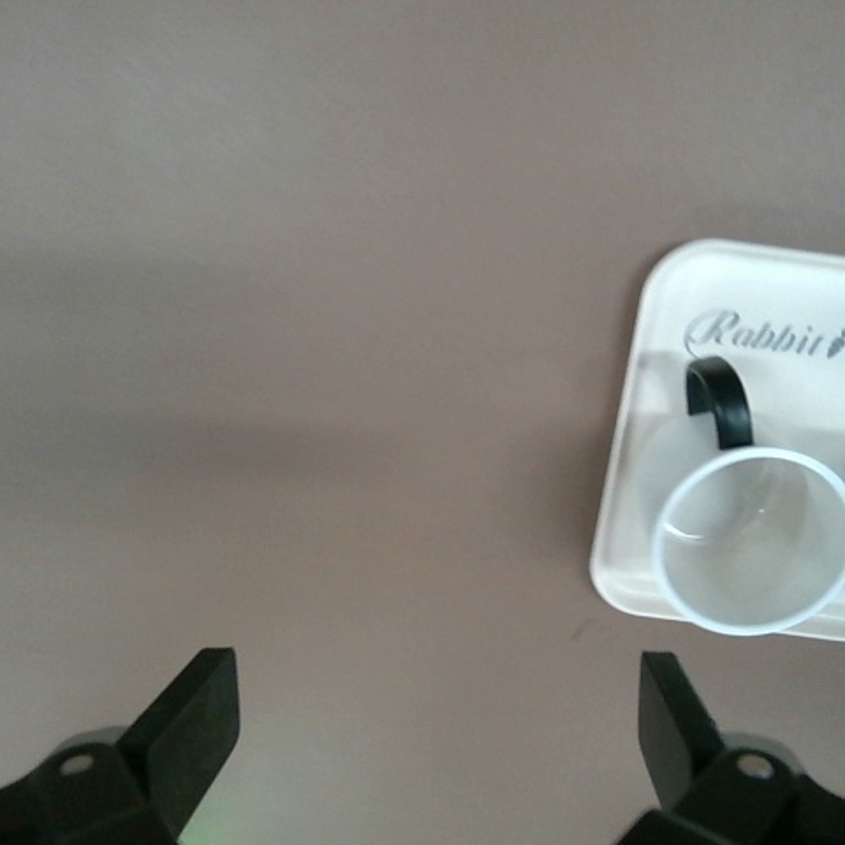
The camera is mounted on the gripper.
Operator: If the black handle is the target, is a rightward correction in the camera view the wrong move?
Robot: No
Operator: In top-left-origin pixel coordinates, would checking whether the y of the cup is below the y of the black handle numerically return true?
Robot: No
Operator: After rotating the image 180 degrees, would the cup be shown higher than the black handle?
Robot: Yes
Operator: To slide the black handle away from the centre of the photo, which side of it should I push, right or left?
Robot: Left
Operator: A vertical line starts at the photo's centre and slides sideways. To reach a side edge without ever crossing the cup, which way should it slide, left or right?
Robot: Left
